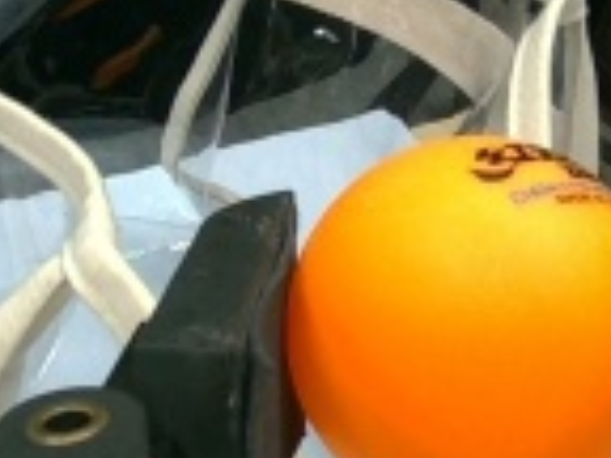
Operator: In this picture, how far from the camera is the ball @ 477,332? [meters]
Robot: approx. 0.081 m
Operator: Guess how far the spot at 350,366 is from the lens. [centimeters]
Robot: approx. 8.7 cm
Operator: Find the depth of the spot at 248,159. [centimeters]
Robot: approx. 49.9 cm
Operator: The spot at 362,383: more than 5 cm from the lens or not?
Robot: yes
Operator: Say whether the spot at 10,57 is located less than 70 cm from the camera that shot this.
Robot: yes
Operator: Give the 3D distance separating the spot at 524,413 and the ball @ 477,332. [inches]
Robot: approx. 0.3 in
